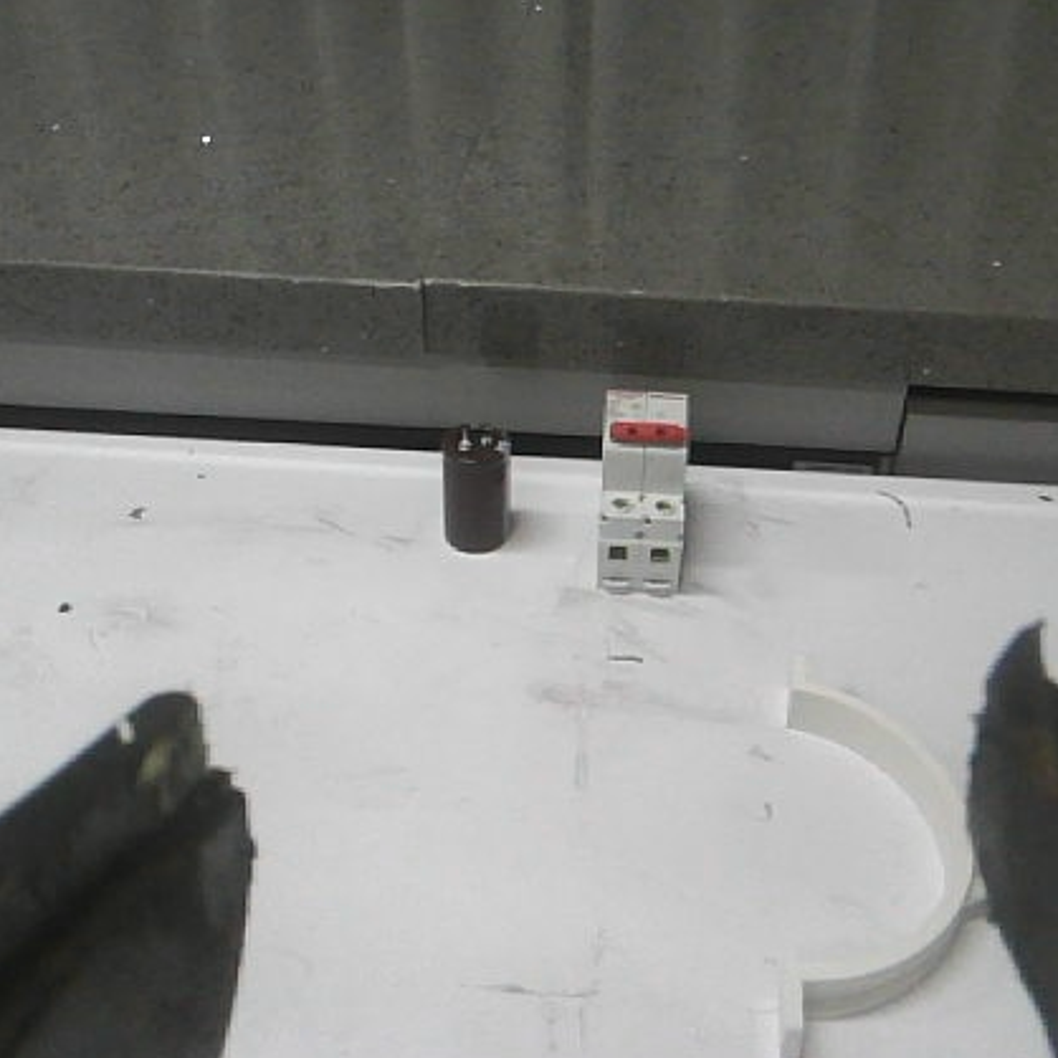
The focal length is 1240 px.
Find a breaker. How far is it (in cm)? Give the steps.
Position in the image: (646, 423)
Edges: (639, 587), (648, 393)
Apparent size = √((648 - 639)² + (587 - 393)²) = 194 px
True size ≈ 8.3 cm
Depth = focal length × true size / apparent size = 1240 × 8.3 / 194 = 53.1 cm
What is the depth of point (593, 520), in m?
0.578
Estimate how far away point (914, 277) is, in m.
0.578
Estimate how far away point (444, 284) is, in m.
0.563
